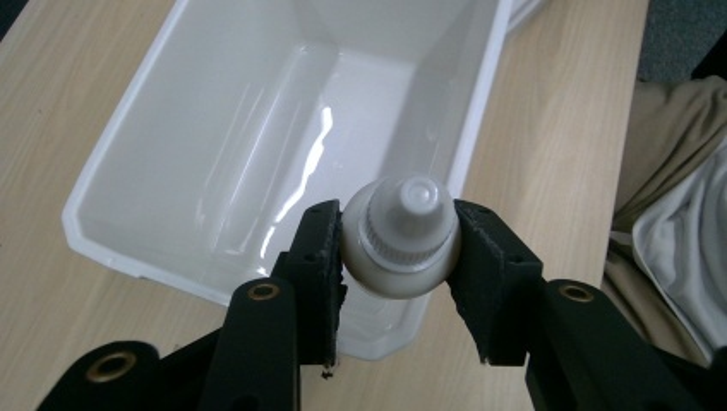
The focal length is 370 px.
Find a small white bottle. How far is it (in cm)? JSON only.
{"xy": [398, 237], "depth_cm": 8.2}
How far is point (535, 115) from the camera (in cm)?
31.5
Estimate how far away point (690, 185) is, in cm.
35.8
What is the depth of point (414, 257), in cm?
8.5
